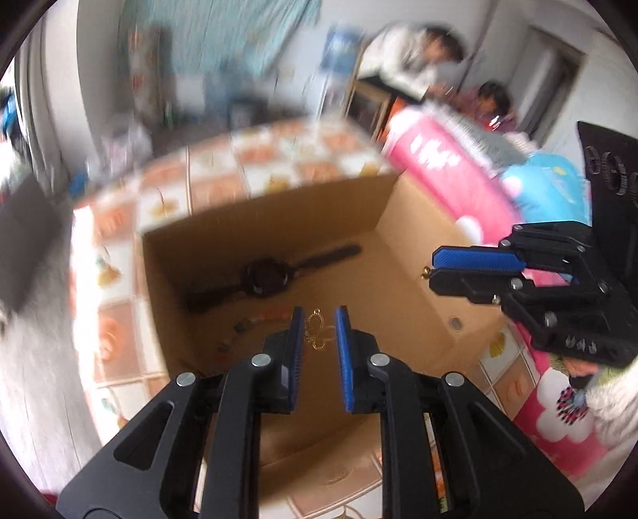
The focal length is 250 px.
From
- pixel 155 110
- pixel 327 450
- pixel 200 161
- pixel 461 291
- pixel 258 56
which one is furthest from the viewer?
pixel 258 56

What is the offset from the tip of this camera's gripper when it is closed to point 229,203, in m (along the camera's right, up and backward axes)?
(-0.082, 0.080, -0.074)

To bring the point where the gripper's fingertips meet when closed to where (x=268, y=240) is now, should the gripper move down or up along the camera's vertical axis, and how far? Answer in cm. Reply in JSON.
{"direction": "up", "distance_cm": 4.9}

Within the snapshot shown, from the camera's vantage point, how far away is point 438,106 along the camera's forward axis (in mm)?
1061

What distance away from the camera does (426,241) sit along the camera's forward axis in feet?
0.909

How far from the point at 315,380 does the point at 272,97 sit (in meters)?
1.855

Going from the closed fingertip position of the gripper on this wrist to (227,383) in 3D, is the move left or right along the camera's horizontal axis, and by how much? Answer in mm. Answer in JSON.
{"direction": "left", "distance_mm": 29}

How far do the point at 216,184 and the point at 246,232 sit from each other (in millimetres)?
190

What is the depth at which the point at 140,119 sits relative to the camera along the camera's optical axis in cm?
106.1

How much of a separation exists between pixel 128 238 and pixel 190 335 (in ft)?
0.620

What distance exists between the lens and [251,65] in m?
1.249

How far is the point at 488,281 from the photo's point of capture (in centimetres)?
11.4

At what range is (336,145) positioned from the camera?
0.511m

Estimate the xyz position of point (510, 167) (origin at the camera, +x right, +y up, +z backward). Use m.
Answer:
(0.514, 0.235, -0.486)

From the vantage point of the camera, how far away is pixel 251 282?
0.874 feet

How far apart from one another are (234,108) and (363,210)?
1.270 meters

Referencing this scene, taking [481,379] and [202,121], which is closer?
[481,379]

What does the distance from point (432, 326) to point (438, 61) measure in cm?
138.0

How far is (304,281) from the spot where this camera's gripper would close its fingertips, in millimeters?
168

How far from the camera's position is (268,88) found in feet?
4.756

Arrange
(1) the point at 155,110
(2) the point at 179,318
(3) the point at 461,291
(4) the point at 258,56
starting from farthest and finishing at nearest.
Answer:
(4) the point at 258,56
(1) the point at 155,110
(2) the point at 179,318
(3) the point at 461,291

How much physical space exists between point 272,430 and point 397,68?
150.9cm

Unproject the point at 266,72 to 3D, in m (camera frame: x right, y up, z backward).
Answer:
(-0.381, 1.266, -1.343)

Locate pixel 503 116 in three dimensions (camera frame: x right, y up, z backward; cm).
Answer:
(106.8, 80.3, -96.7)

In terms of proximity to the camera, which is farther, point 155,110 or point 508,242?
point 155,110

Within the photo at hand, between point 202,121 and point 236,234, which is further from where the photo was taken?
point 202,121

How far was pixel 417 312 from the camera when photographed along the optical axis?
0.303 metres
